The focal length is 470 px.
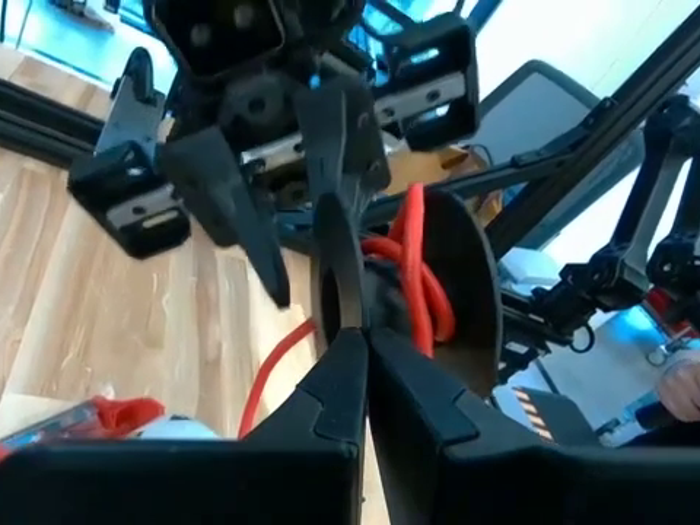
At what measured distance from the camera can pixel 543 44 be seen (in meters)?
2.760

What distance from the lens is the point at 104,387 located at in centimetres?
27.9

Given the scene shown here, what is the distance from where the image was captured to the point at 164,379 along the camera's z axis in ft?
1.012

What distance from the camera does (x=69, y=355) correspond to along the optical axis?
279 millimetres

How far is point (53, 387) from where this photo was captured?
26.0cm

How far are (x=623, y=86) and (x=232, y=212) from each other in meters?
0.485

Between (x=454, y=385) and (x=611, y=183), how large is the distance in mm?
1299

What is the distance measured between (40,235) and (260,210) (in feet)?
0.775

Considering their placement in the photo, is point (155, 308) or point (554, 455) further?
point (155, 308)

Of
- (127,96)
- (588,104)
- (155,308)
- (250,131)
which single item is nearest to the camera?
(250,131)

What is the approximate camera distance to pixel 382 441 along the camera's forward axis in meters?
0.086

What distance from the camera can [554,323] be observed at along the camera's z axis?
0.753m

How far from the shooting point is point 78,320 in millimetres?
300

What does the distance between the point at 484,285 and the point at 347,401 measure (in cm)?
7.5

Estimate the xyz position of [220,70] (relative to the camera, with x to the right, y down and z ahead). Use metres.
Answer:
(-0.054, -0.079, 0.191)

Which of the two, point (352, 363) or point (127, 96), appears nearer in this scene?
point (352, 363)

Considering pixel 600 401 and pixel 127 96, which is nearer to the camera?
pixel 127 96

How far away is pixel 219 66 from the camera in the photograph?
0.622 feet

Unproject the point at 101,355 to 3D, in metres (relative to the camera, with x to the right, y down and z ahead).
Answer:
(-0.162, 0.060, 0.292)

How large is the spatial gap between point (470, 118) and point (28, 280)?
0.292 m

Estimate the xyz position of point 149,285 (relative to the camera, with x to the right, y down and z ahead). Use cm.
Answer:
(-15.8, 1.8, 35.9)

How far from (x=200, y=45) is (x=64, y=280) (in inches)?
8.60

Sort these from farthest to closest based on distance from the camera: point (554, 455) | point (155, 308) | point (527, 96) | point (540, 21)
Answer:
point (540, 21), point (527, 96), point (155, 308), point (554, 455)
